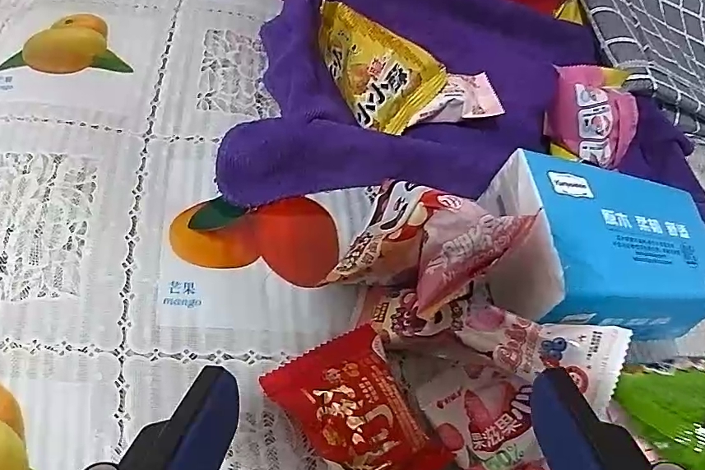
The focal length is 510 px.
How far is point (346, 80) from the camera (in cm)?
27.9
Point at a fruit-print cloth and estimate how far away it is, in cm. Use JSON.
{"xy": [8, 241], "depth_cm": 18.6}
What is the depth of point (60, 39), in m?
0.25
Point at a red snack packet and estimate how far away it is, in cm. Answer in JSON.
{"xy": [342, 393], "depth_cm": 19.2}
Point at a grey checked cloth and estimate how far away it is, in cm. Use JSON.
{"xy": [662, 26], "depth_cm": 49.2}
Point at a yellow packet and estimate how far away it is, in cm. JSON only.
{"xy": [387, 78], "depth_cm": 27.6}
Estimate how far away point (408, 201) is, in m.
0.22
